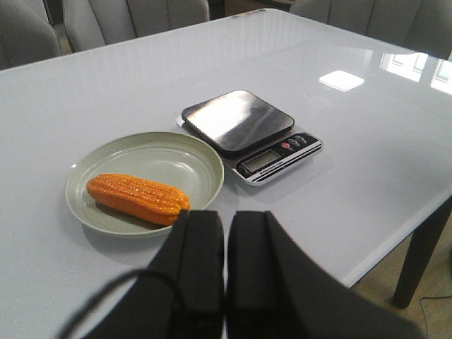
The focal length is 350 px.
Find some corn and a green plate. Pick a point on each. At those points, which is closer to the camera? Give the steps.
Corn: pixel (138, 198), depth ≈ 39.5 cm
Green plate: pixel (200, 166), depth ≈ 48.6 cm
Compare the depths: 39.5 < 48.6
Answer: corn
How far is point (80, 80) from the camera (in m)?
0.73
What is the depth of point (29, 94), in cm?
68.1
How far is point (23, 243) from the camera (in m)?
0.40
